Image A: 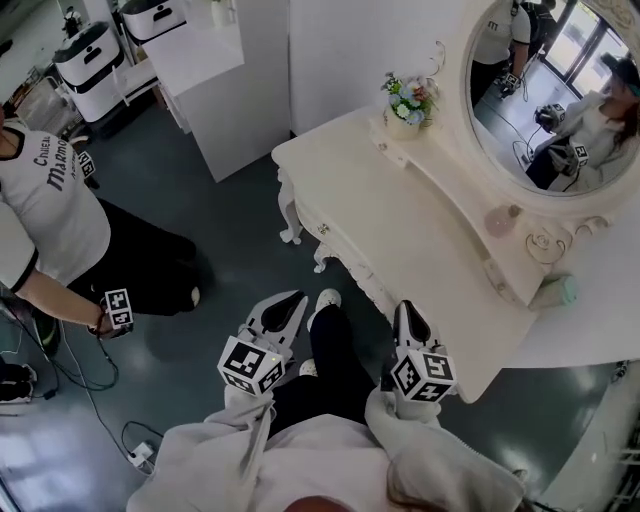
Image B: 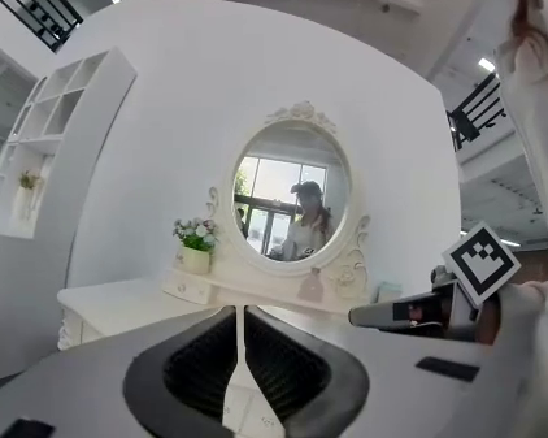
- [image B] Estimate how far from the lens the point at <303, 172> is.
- 77.5 cm
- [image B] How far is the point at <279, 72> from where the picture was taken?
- 84.7 cm
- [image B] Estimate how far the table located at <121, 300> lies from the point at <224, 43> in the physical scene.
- 138.3 cm
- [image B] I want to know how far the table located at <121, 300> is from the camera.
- 40.0 cm
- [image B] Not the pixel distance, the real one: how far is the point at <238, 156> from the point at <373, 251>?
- 62.5 cm
